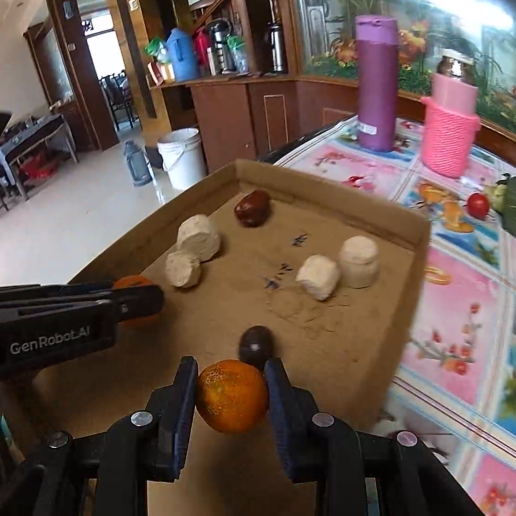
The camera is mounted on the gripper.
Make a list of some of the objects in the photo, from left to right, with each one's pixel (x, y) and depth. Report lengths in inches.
white bucket: [180, 151], 64.8 in
beige cylindrical piece: [183, 269], 7.9 in
beige cylindrical piece: [198, 236], 8.3 in
dark brown egg: [253, 210], 9.4 in
dark brown egg: [256, 344], 5.9 in
beige cylindrical piece: [319, 275], 6.9 in
beige cylindrical piece: [358, 258], 6.8 in

